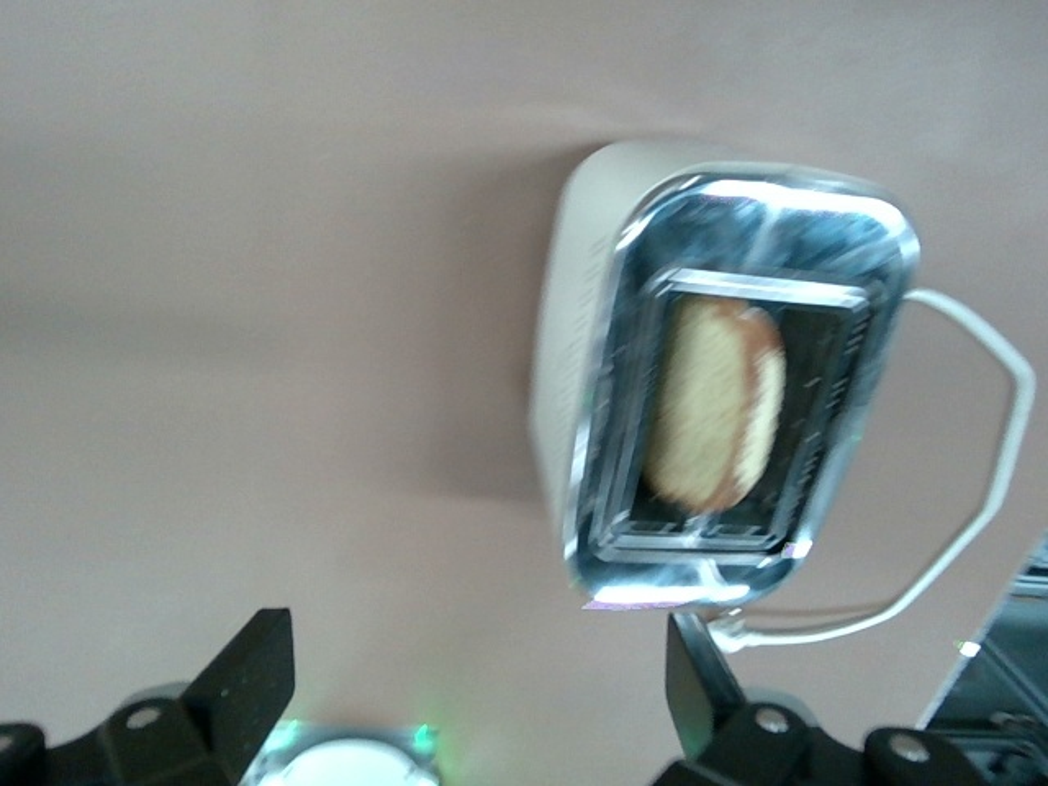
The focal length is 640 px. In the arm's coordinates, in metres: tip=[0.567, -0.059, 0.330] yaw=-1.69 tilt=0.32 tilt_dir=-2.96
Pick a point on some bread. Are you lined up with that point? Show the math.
Bread: pixel (718, 397)
Where the gripper would land: (463, 289)
Error right in the picture ≈ 0.116 m
Error up in the picture ≈ -0.003 m
Picture right, in the arm's axes = (cos(yaw), sin(yaw)) = (cos(-1.69), sin(-1.69)) = (-0.119, -0.993)
Picture up, in the arm's axes = (-sin(yaw), cos(yaw)) = (0.993, -0.119)
Move = error right * picture right + error up * picture up = 0.116 * (-0.119, -0.993) + (-0.003) * (0.993, -0.119) = (-0.017, -0.115) m
Goal = tip + move = (0.567, -0.059) + (-0.017, -0.115) = (0.550, -0.174) m
Length of the move = sqrt((-0.017)^2 + (-0.115)^2) = 0.116 m
Lined up (within 0.02 m)? 0.116 >= 0.02, so no
